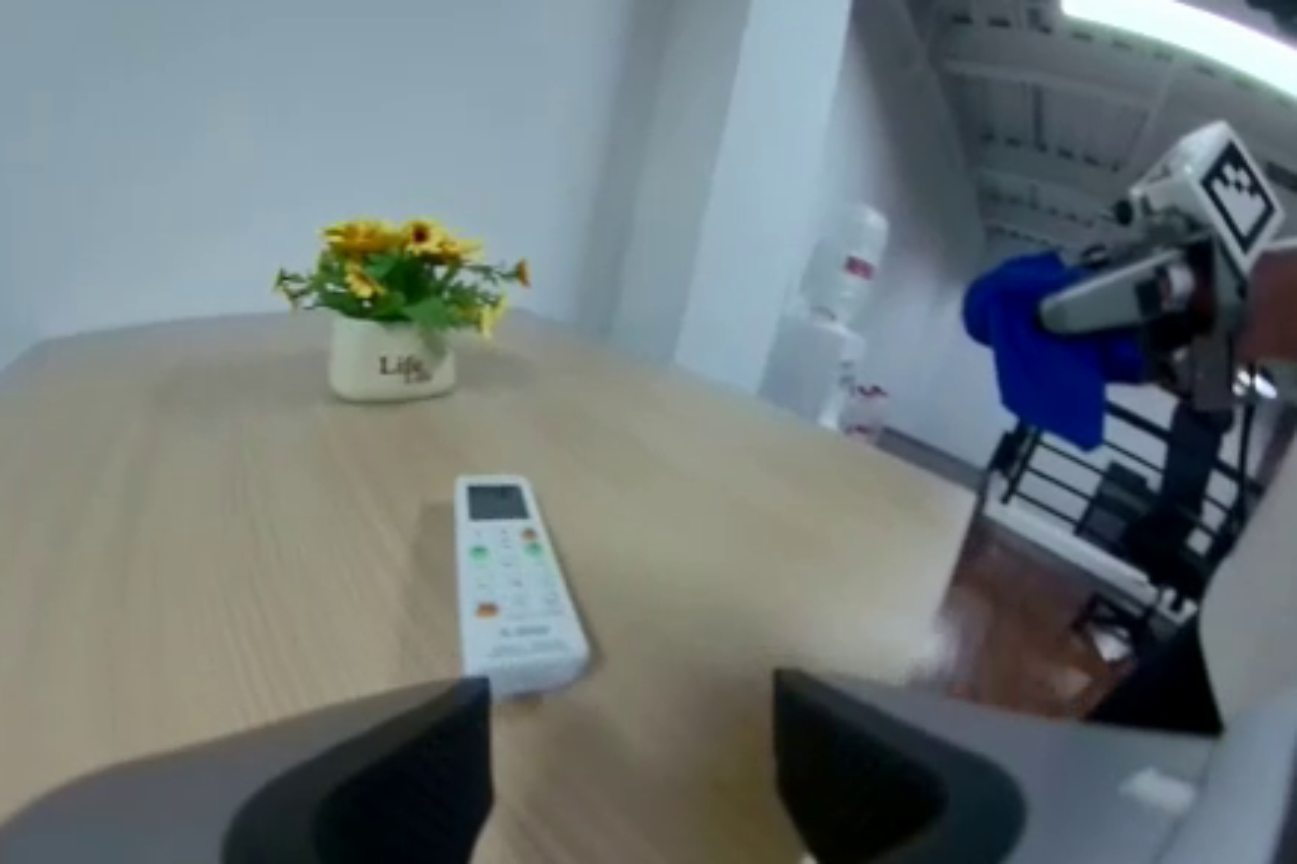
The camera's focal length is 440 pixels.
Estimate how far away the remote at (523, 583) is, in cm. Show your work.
Actual span: about 4.4 cm
Edge pixels: (459, 588), (568, 581)
Apparent span = sqrt((568 - 459)^2 + (588 - 581)^2) = 109 px
Depth = focal length * actual span / apparent span = 440 * 4.4 / 109 = 17.8 cm
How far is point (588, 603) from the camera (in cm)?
19.7
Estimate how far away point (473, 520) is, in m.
0.214
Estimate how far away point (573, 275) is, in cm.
106.6
